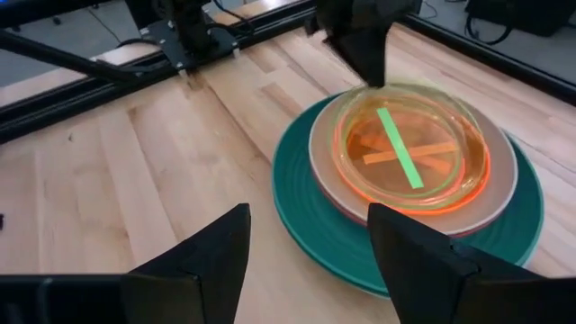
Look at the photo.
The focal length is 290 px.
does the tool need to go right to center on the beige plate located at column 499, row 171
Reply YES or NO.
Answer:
YES
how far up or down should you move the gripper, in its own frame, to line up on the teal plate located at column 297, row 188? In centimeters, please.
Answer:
down by 7.6 centimeters
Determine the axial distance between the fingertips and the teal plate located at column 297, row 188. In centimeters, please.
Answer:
~18.0 centimeters
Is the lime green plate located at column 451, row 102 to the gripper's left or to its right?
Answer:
right
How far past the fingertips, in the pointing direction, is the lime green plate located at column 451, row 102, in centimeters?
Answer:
~23.9 centimeters
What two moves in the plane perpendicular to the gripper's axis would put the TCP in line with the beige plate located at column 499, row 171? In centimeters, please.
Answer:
right by 19.5 centimeters, then down by 4.9 centimeters
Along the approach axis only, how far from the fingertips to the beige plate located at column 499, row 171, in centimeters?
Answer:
~16.3 centimeters
